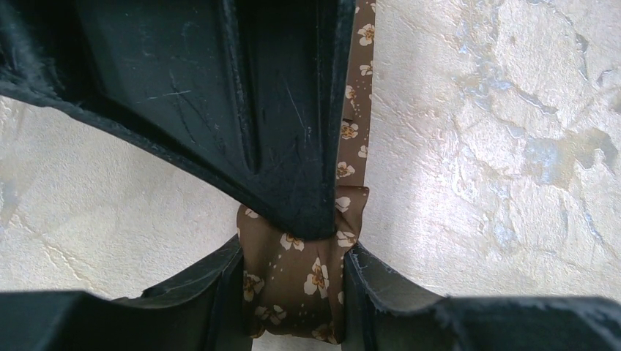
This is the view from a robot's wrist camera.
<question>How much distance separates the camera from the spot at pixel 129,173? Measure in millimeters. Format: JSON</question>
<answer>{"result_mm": 160}</answer>
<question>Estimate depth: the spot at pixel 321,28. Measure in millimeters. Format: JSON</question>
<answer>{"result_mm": 61}</answer>
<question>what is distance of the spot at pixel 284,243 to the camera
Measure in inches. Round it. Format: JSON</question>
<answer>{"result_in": 4}</answer>
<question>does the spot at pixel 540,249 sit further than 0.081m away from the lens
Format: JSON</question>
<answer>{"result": true}</answer>
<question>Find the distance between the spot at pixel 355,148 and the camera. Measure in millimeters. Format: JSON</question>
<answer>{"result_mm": 157}</answer>
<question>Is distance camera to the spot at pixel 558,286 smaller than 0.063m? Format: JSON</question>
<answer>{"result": false}</answer>
